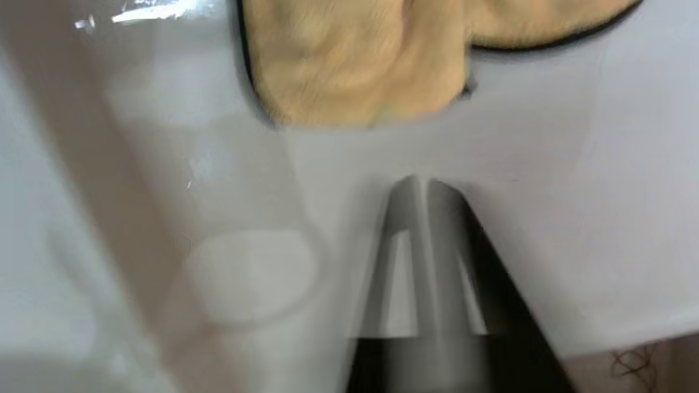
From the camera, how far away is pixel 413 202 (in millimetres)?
270

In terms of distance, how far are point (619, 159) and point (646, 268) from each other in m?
0.083

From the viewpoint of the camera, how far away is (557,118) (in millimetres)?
252

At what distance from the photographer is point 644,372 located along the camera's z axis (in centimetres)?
138.0

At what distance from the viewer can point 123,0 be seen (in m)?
0.237

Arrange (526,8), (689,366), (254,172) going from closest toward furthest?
(526,8)
(254,172)
(689,366)

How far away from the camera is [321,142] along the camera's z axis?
26.2 centimetres

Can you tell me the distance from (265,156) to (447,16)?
125 mm

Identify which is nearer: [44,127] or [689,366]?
[44,127]

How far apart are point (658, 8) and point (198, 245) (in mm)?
289

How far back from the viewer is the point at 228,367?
0.317 meters

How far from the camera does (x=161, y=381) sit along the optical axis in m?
0.257

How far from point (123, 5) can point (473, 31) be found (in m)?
0.169

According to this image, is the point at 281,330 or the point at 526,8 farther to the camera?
the point at 281,330

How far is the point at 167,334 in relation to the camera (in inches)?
10.41

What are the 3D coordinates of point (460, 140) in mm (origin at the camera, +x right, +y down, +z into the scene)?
(63, -32, 259)

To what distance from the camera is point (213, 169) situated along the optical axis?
270 millimetres

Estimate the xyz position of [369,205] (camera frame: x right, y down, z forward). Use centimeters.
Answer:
(1.3, 0.6, 27.5)

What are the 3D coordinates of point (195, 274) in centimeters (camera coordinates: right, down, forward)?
(-9.5, 4.8, 29.6)

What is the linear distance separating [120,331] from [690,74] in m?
0.334

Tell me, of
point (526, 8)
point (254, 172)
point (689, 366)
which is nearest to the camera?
point (526, 8)

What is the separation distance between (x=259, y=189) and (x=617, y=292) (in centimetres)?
24.2

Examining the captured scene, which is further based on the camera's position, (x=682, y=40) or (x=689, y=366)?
(x=689, y=366)
